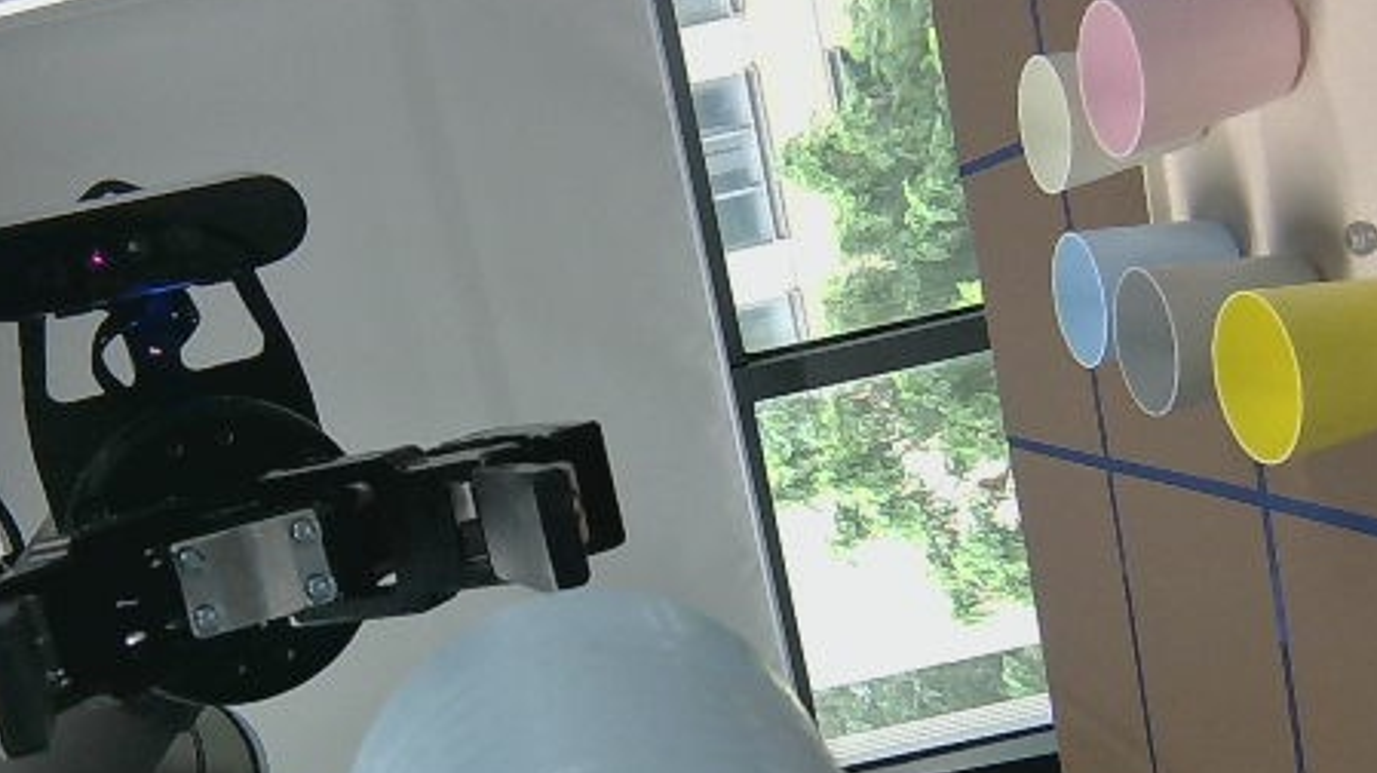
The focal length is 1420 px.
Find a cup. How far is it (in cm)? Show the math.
Position in the image: (1326, 366)
Opposite edges: (1338, 283), (1358, 438)
Size in the image = √((1358 - 1338)² + (438 - 283)²) = 156 px
Real size ≈ 6.6 cm
Depth = focal length × real size / size in the image = 1420 × 6.6 / 156 = 60.1 cm
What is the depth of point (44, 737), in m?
0.242
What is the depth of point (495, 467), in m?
0.271
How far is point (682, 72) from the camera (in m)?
2.318
